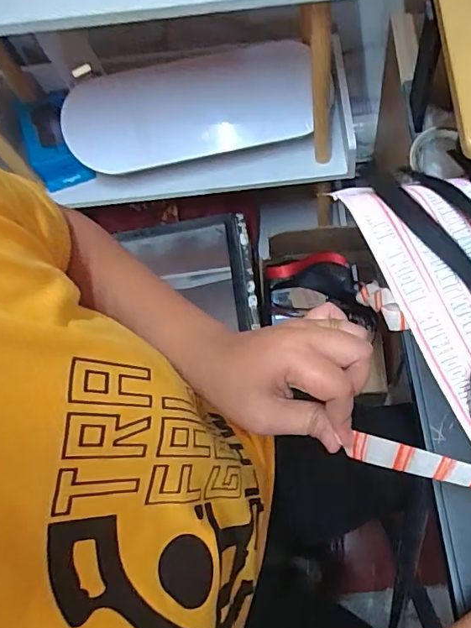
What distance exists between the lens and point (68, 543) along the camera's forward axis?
0.769ft

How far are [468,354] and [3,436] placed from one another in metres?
0.351

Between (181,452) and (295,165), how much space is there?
0.639 meters

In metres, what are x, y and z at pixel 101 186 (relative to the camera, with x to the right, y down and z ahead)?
(-0.198, -0.194, 0.878)

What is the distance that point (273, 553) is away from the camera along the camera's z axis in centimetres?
44.5

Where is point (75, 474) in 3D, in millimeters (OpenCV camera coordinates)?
(-71, 80, 241)

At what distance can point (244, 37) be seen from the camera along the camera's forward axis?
0.852 meters

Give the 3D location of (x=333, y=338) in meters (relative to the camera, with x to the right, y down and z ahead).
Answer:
(0.063, 0.018, 0.283)

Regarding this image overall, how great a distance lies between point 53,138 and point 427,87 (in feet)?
1.920

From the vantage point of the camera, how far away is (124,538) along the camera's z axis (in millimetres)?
253

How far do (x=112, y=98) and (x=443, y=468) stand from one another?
0.746 meters

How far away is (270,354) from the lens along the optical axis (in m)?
0.285

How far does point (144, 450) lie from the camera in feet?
0.869

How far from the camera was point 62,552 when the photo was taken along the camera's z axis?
23.1 centimetres

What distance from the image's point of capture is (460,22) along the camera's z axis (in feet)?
1.684

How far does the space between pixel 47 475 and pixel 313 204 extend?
84.5cm

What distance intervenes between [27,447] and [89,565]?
0.067 m

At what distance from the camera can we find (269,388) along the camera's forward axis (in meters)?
0.289
